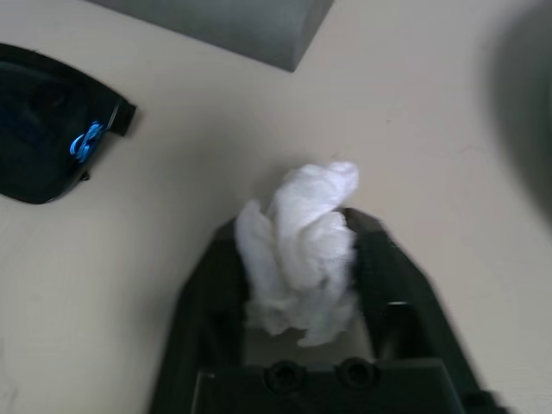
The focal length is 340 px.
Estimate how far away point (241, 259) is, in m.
0.09
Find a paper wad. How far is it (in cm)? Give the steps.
Position in the image: (297, 246)
Endpoints: (239, 253), (354, 254)
Apparent span = √((354 − 239)² + (254 − 253)²) = 115 px
Actual span ≈ 3.2 cm
Depth = focal length × actual span ÷ apparent span = 340 × 3.2 ÷ 115 = 9.5 cm
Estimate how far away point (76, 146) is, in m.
0.12
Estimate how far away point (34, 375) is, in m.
0.10
